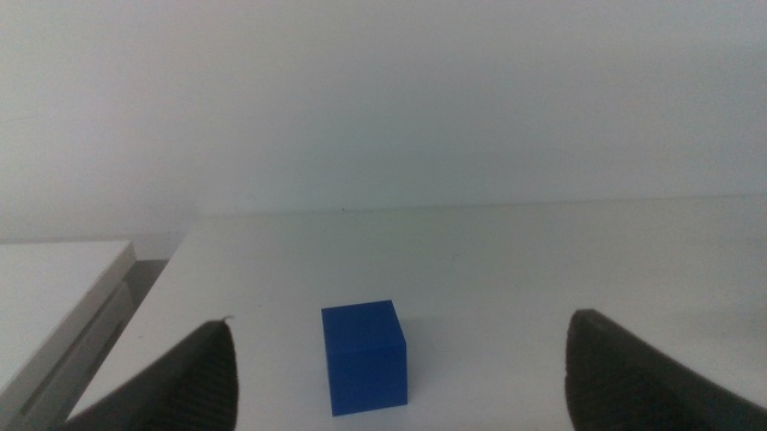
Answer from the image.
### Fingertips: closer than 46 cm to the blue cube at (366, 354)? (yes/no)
yes

